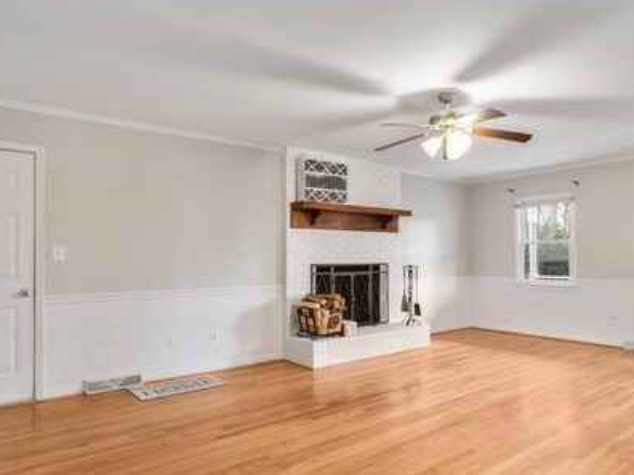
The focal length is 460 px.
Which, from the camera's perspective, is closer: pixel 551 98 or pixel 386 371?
pixel 551 98

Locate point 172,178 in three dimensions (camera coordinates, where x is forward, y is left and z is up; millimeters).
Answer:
(4700, 1413, 567)

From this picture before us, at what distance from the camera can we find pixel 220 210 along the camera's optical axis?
4976mm

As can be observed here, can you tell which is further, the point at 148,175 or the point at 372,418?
the point at 148,175

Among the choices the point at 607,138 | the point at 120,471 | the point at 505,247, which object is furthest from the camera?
the point at 505,247

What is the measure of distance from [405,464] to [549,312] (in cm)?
485

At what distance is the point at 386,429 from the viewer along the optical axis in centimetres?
304

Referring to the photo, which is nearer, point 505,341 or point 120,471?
point 120,471

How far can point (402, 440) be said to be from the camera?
285 cm

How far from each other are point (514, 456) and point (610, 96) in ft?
9.41

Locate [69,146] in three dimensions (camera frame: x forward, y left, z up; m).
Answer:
(4.21, 2.12, 0.77)

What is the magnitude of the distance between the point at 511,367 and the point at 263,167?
352cm

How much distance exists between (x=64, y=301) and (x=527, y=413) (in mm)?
3934

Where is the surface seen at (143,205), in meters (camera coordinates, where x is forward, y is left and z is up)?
(4.53, 1.64, 0.29)

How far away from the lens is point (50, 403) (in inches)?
152

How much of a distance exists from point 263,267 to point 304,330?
85 centimetres

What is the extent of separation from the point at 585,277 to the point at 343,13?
5301mm

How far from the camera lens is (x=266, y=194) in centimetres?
529

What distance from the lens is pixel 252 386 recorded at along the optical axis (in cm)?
421

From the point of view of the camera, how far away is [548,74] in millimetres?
3150

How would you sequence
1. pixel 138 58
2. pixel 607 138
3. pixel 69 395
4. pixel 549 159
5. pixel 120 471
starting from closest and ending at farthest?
pixel 120 471, pixel 138 58, pixel 69 395, pixel 607 138, pixel 549 159

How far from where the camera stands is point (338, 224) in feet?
18.9

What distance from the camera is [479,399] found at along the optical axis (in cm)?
366
